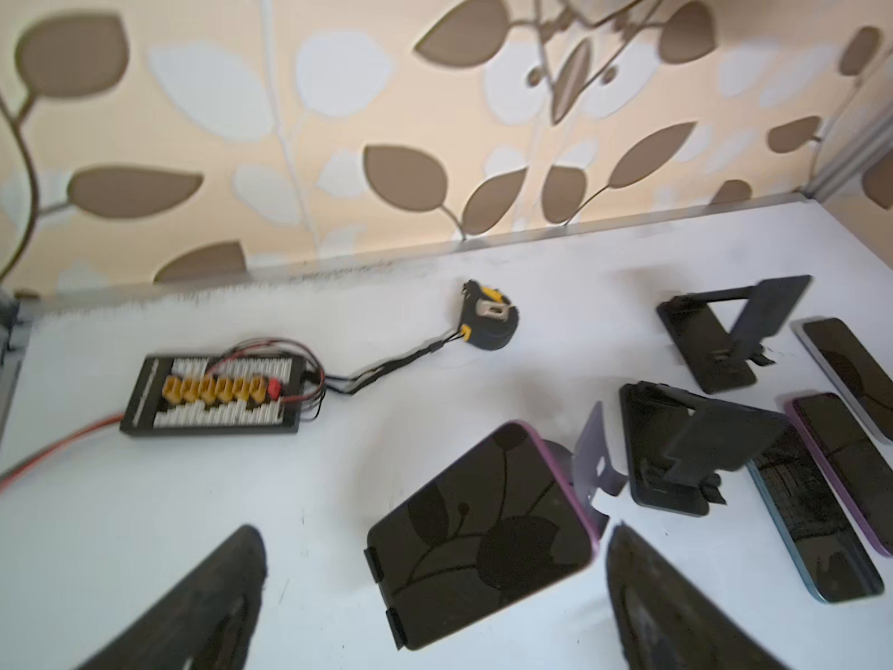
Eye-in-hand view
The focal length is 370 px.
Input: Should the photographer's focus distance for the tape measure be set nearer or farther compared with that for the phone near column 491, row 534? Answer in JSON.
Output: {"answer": "farther"}
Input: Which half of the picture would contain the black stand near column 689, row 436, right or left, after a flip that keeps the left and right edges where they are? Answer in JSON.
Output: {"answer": "right"}
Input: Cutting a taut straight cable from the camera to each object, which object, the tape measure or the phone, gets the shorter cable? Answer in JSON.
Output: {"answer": "the phone"}
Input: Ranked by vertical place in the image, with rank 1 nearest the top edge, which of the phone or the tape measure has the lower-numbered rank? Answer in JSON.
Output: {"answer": "the tape measure"}
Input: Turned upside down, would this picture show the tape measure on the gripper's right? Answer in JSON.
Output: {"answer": "no"}
